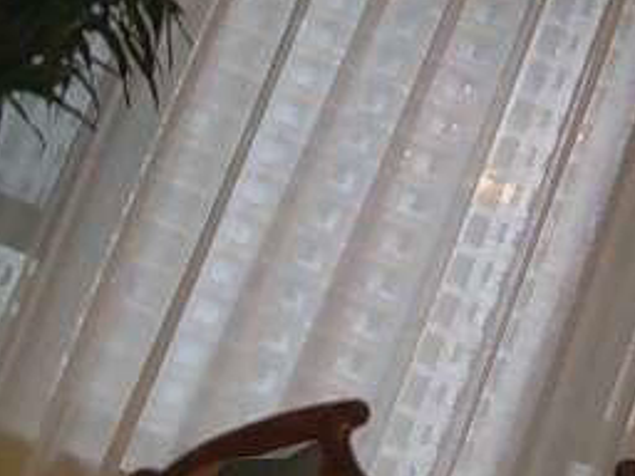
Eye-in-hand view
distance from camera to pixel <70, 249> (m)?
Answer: ~2.611 metres
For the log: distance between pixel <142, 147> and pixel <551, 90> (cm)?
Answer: ~106.5 centimetres
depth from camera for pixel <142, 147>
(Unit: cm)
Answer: ~261.6 centimetres
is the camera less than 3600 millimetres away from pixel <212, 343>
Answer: yes
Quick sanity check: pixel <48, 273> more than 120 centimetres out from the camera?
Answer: yes
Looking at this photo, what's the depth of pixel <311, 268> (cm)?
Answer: ~252.3 centimetres
